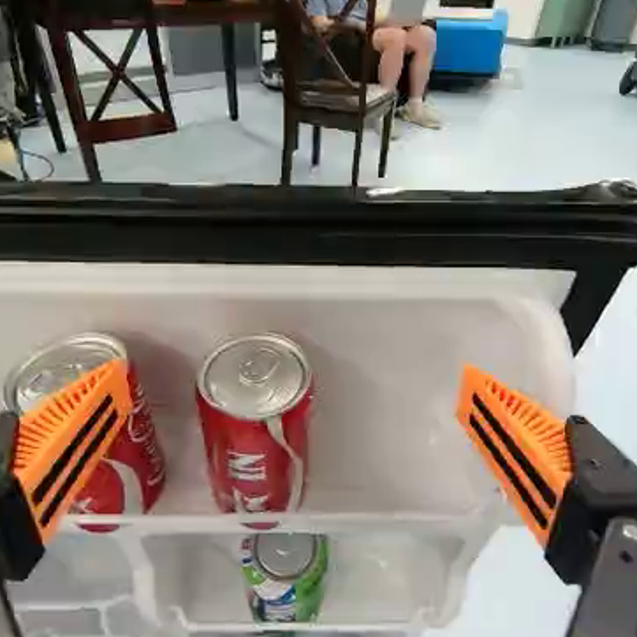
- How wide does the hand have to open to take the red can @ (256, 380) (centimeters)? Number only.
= 5
